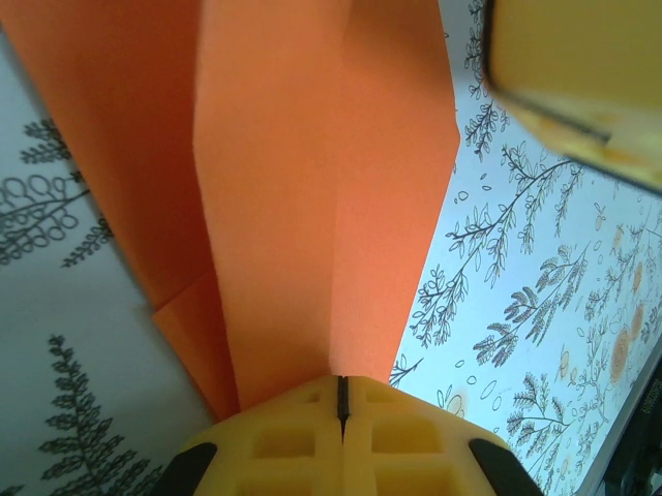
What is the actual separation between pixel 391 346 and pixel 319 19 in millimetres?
80

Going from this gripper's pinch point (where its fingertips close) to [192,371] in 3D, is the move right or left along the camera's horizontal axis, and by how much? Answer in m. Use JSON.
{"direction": "left", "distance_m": 0.027}

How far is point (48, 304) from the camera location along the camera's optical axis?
0.057 metres

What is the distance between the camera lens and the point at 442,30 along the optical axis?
0.346 feet

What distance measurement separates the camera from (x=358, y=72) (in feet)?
0.291

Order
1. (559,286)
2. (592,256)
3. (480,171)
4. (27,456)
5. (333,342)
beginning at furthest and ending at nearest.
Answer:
(592,256) → (559,286) → (480,171) → (333,342) → (27,456)

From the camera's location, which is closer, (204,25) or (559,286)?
(204,25)

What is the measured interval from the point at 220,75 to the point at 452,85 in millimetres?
70

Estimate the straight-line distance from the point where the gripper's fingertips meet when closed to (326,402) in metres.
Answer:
0.018

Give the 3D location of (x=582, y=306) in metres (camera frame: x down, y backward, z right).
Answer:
(0.030, -0.209, 0.130)

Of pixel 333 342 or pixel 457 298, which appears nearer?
pixel 333 342

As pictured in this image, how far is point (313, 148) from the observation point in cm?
8.3

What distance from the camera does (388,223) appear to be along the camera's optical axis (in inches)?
3.98

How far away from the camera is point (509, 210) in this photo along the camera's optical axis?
0.471 feet

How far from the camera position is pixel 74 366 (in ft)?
0.197

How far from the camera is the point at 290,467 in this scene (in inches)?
2.29

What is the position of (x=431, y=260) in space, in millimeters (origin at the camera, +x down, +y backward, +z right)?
(4, -116, 28)

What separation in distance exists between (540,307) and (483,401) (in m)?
0.052

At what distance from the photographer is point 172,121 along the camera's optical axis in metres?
0.064

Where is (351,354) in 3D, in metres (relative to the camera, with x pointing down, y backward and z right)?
(0.026, -0.098, 0.004)

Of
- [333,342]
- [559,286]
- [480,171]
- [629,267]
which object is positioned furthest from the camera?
[629,267]

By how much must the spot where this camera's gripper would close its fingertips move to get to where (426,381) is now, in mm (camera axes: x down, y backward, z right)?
(6, -28, 26)

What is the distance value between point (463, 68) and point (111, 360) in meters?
0.113

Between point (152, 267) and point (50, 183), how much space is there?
18 mm

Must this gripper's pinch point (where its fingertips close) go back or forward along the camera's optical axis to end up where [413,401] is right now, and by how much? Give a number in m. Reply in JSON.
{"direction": "back", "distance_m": 0.017}

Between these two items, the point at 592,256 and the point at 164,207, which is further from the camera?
the point at 592,256
